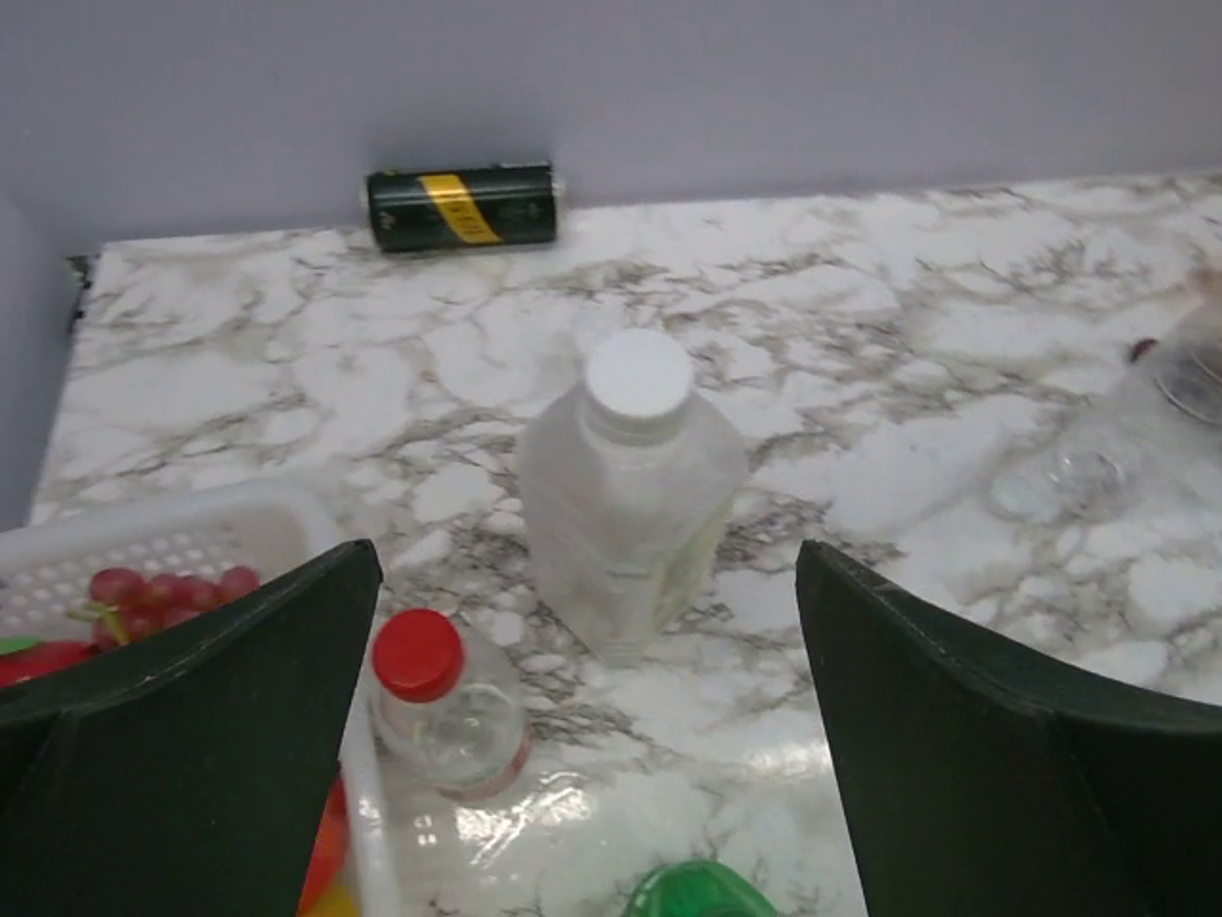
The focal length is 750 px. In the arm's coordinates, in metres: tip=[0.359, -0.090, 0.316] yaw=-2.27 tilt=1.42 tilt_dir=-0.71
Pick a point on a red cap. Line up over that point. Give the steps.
Red cap: at (417, 652)
Spot straight below the gripper: (577, 788)
Error right in the image ~ -0.057 m
Error up in the image ~ 0.019 m
Image right, in the arm's axes = (cos(yaw), sin(yaw)) = (cos(-2.27), sin(-2.27)) = (-0.644, -0.765)
Image up, in the arm's axes = (-sin(yaw), cos(yaw)) = (0.765, -0.644)
Move = error right * image right + error up * image up = -0.057 * (-0.644, -0.765) + 0.019 * (0.765, -0.644) = (0.051, 0.031) m
Goal = tip + move = (0.359, -0.090) + (0.051, 0.031) = (0.410, -0.059) m
Length of the move = sqrt(0.051**2 + 0.031**2) = 0.060 m
Lined up before the move (within 0.02 m)? 0.060 >= 0.02, so no
